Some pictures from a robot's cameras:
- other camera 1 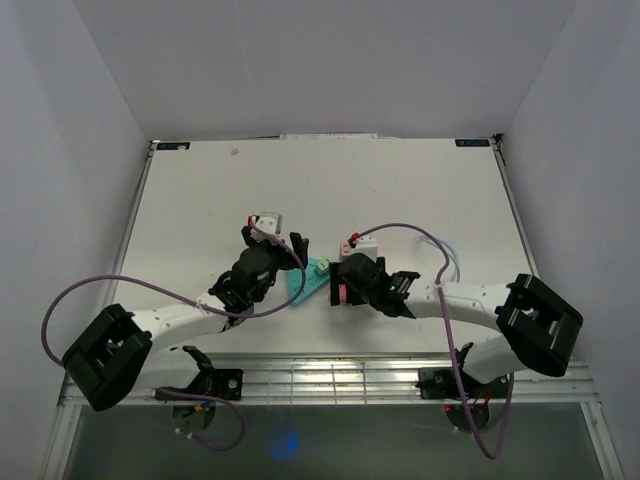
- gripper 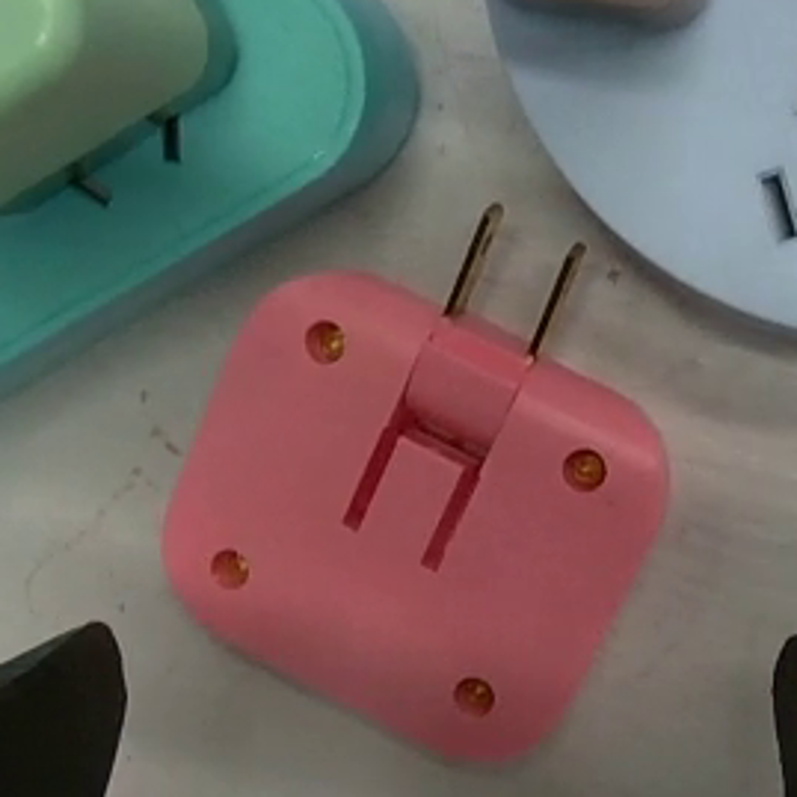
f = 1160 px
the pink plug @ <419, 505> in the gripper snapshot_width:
2.5in
